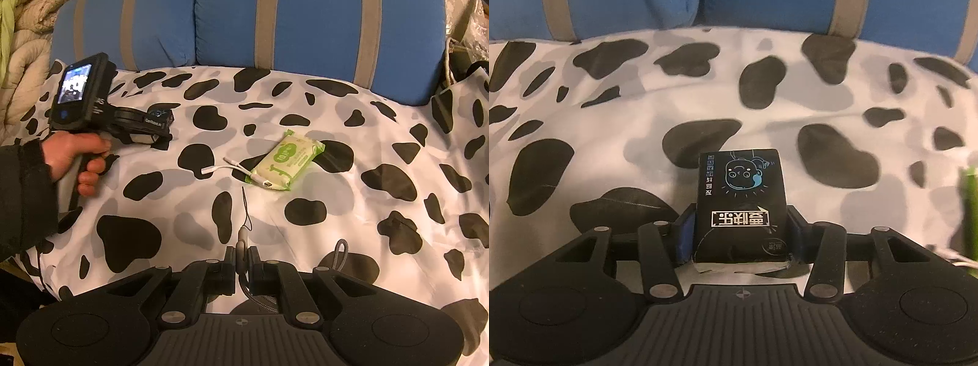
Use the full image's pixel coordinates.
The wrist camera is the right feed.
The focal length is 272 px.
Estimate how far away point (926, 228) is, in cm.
17.1
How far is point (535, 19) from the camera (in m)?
0.263
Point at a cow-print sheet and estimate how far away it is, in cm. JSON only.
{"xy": [600, 125], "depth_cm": 19.6}
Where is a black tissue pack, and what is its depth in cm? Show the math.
Pixel: (743, 209)
Edges: (697, 210), (786, 206)
Apparent size = sqrt((786 - 697)**2 + (210 - 206)**2) = 89 px
Physical size ~ 4.4 cm
Depth = focal length * physical size / apparent size = 272 * 4.4 / 89 = 13.4 cm
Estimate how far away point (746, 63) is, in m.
0.270
